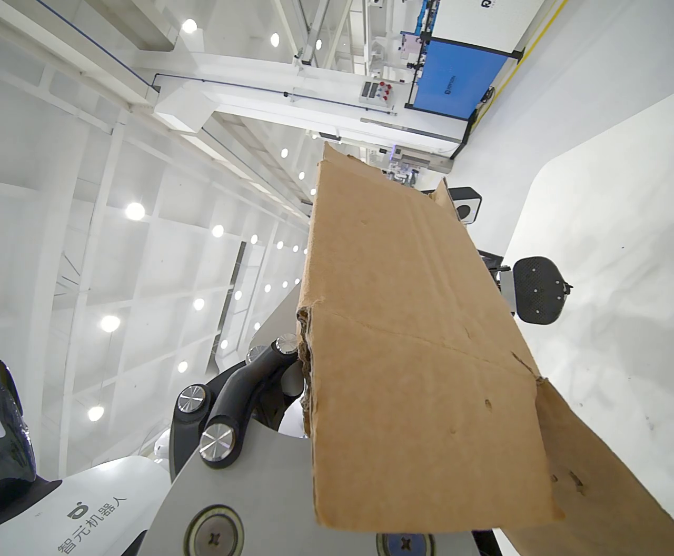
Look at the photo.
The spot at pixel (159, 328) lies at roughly 3.93 metres from the camera.
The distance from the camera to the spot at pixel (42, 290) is 2.76 metres.
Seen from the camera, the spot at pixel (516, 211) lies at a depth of 1.82 metres.
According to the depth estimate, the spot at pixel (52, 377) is 2.93 metres from the camera.
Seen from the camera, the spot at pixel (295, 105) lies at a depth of 3.33 metres.
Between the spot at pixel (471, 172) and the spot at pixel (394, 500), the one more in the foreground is the spot at pixel (394, 500).
